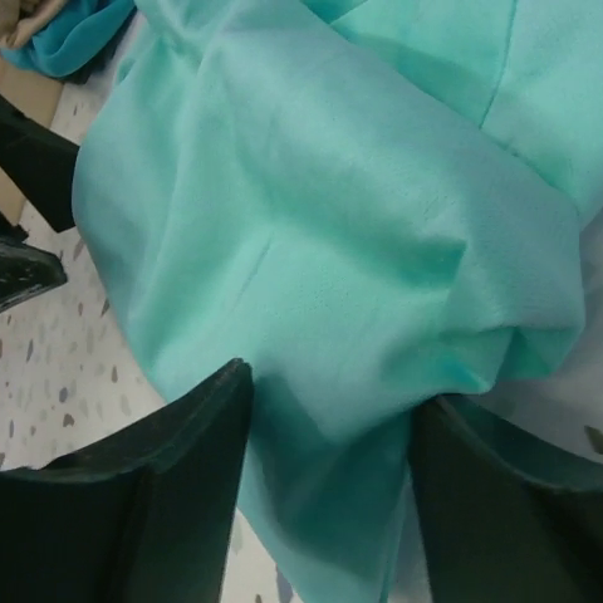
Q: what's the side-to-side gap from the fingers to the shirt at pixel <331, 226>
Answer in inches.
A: right 0.1 inches
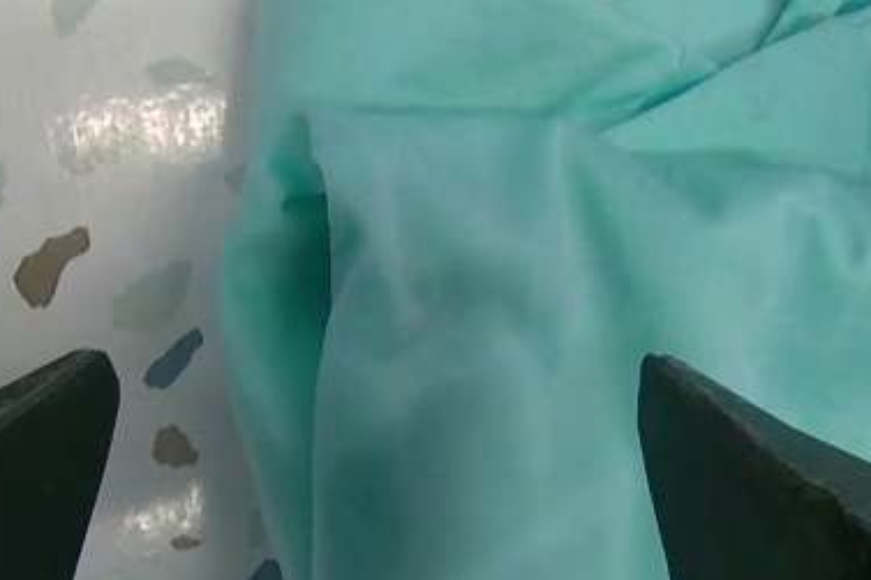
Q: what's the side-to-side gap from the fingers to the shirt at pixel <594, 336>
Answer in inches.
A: right 1.9 inches
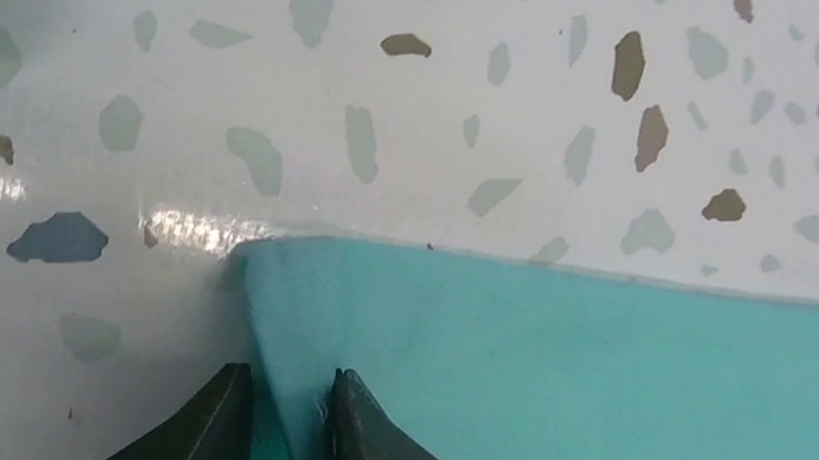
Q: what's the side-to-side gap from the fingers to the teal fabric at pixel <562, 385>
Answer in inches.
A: right 3.0 inches
